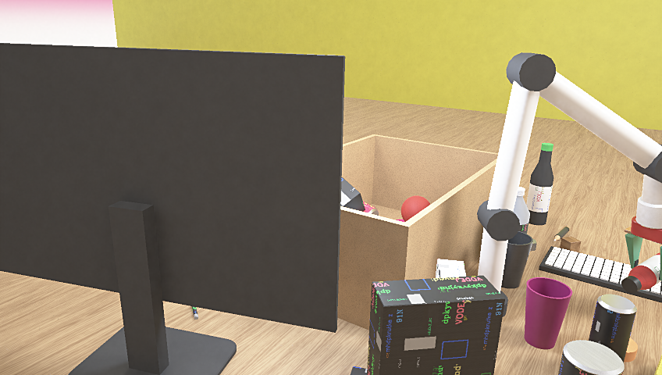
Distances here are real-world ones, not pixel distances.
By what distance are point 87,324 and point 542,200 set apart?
1164 millimetres

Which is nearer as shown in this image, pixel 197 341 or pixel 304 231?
pixel 304 231

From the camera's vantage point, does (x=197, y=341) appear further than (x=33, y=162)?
Yes

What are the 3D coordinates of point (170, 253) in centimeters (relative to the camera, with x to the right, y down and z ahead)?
(-23.3, 9.6, 70.5)

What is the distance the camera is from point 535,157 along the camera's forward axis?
7.039 feet

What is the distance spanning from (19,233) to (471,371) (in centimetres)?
71.4

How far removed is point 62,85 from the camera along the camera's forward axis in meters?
0.669

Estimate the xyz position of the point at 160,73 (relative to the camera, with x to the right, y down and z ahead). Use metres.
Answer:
(-0.219, -0.147, 0.623)

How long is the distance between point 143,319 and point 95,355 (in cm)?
14.4

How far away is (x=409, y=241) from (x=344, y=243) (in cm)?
12.6

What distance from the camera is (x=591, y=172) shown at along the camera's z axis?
1935mm

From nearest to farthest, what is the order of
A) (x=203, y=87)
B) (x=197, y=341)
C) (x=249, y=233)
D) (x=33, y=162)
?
(x=203, y=87) → (x=249, y=233) → (x=33, y=162) → (x=197, y=341)

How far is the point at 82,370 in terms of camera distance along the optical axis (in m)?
0.753

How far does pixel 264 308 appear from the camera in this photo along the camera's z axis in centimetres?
68.9

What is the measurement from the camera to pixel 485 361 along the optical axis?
617 millimetres

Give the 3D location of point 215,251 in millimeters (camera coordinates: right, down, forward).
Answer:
(-162, 89, 682)

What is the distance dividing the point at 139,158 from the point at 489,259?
2.072 feet

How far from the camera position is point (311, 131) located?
1.940 feet

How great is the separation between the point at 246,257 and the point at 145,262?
0.147 m

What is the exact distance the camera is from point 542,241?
1285 millimetres

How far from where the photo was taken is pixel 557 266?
1.111 meters

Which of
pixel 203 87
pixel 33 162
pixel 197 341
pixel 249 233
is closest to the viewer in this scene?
pixel 203 87
